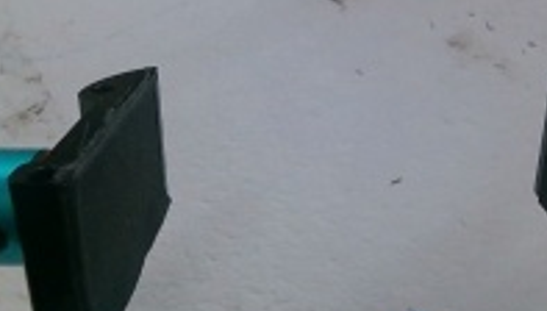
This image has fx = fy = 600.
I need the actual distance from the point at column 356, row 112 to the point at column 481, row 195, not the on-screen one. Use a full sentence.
As the crow flies, the point at column 356, row 112 to the point at column 481, row 195 is 4.7 cm.
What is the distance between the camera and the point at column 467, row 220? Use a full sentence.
The distance from the camera to the point at column 467, row 220 is 16.2 cm.
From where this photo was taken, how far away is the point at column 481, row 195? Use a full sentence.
In this image, the depth of the point at column 481, row 195 is roughly 16.6 cm.
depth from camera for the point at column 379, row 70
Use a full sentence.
From the lens, the point at column 379, row 70 is about 20.3 cm away.
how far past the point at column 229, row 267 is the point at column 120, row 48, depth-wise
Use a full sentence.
Behind the point at column 229, row 267, at a greater camera distance, sits the point at column 120, row 48, by 6.2 cm.
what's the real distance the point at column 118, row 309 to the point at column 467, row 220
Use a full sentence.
Going straight from the point at column 118, row 309 to the point at column 467, row 220 covers 10.5 cm.
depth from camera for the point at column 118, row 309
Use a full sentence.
Seen from the camera, the point at column 118, row 309 lies at a depth of 8.8 cm.
